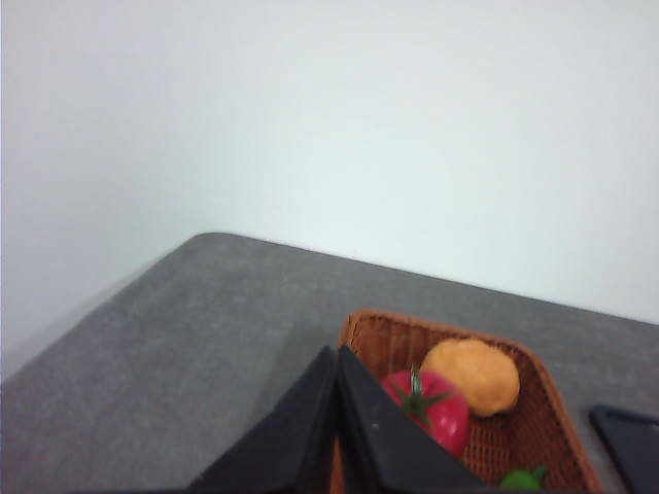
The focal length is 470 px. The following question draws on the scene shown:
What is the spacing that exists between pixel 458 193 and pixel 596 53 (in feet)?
0.845

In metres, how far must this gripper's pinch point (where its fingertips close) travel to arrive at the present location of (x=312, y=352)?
0.399

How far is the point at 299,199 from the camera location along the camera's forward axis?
75.3cm

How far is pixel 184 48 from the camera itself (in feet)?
2.245

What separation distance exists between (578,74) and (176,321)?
2.008ft

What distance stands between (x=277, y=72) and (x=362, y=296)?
1.146 feet

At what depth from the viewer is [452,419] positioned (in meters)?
0.335

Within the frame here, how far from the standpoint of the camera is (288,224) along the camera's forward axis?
30.41 inches

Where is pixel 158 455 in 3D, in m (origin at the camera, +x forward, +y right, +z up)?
(0.350, -0.133, -0.155)

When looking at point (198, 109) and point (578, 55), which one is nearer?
point (578, 55)

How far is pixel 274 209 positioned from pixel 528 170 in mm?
396

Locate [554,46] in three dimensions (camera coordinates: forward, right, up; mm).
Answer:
(633, 293, 271)

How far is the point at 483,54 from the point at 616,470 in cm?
52.1

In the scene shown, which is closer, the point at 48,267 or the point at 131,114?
the point at 131,114

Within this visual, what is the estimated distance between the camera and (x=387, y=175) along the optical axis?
723 millimetres

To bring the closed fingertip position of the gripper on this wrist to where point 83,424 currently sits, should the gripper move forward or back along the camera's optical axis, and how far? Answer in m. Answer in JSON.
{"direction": "forward", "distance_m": 0.240}

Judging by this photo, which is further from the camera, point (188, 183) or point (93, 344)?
point (188, 183)

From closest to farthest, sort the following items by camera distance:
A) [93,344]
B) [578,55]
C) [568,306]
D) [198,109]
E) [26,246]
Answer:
[93,344], [578,55], [198,109], [568,306], [26,246]

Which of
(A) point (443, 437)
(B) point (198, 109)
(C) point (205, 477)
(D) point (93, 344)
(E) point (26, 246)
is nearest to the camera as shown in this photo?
(C) point (205, 477)

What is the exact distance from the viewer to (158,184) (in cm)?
76.6

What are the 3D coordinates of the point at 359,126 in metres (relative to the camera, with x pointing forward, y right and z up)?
(0.700, 0.034, 0.182)

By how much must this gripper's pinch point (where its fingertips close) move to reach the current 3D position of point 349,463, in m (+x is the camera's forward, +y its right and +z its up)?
(-0.022, 0.002, -0.017)

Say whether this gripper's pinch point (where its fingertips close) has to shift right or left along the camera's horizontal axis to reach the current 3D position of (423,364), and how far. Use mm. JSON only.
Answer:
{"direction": "right", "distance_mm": 80}

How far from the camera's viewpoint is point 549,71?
0.645 meters

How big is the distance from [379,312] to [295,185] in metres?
0.325

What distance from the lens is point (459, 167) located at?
70.6cm

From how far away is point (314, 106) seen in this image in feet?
2.285
